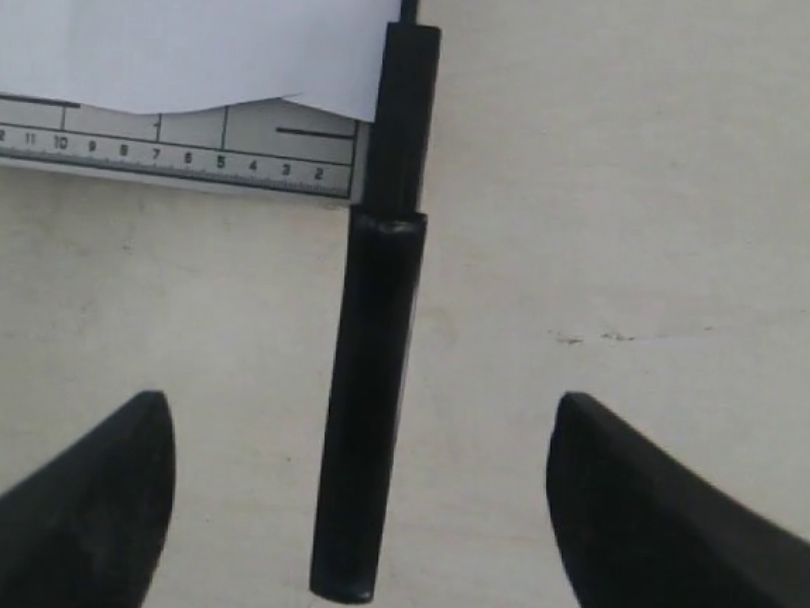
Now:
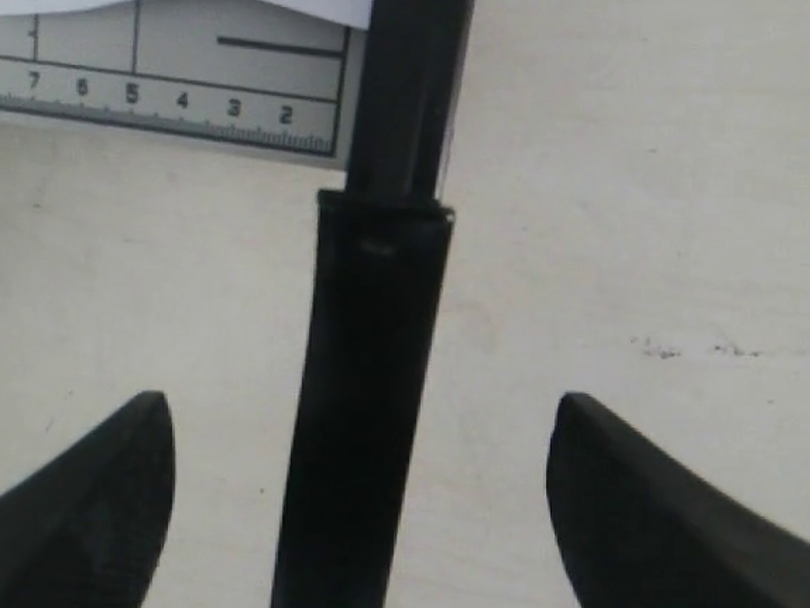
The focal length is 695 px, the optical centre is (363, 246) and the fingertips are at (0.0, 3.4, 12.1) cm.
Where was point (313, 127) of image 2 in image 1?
[336, 181]
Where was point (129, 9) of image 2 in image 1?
[221, 111]
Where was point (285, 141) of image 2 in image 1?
[318, 190]
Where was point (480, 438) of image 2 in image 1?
[448, 409]
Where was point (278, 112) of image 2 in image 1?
[314, 172]
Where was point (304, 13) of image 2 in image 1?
[332, 113]
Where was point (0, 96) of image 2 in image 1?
[131, 164]
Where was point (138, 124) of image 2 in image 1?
[223, 181]
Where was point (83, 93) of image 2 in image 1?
[189, 162]
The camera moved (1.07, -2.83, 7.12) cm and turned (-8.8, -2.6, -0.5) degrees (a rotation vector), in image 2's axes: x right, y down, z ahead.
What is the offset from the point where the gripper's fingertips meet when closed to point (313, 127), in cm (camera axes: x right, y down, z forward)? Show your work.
In image 1: (336, 181)
Lens distortion: small
Without the rotation = (336, 181) rotated by (8.8, 2.6, 0.5) degrees = (368, 71)
Shift in y = 71 - 127 = -56 px
Pixels from centre = 71 - 246 = -175 px
Depth = (focal length × move down - pixels from centre × move ahead) / shift = (695 × (-2.83) - (-175) × 7.12) / (-56) = (-1966.85 - (-1246)) / (-56) = -720.85 / (-56) = 12.9 cm
Right of the camera = (x - centre x) × depth / focal length = (313 - 363) × 12.9 / 695 = -0.9 cm
Down from the camera = (y - centre y) × depth / focal length = (127 - 246) × 12.9 / 695 = -2.2 cm
Offset = (right, down, depth) - fingertips = (-0.9, -2.2, 12.9) - (0.0, 3.4, 12.1) = (-0.9, -5.6, 0.8) cm
Is that point where the fingertips would close? no
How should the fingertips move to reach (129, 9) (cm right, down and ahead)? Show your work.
In image 1: (221, 111)
Lens distortion: small
Without the rotation = (221, 111) rotated by (8.8, 2.6, 0.5) degrees = (250, -4)
Shift in x = 250 - 129 = 121 px
Pixels from centre = 250 - 363 = -113 px
Depth = (focal length × move right - pixels from centre × move ahead) / shift = (695 × 1.07 - (-113) × 7.12) / 121 = (743.65 - (-804.56)) / 121 = 1548.21 / 121 = 12.8 cm
Right of the camera = (x - centre x) × depth / focal length = (129 - 363) × 12.8 / 695 = -4.3 cm
Down from the camera = (y - centre y) × depth / focal length = (9 - 246) × 12.8 / 695 = -4.4 cm
Offset = (right, down, depth) - fingertips = (-4.3, -4.4, 12.8) - (0.0, 3.4, 12.1) = (-4.3, -7.8, 0.7) cm
Is that point where the fingertips would close? no
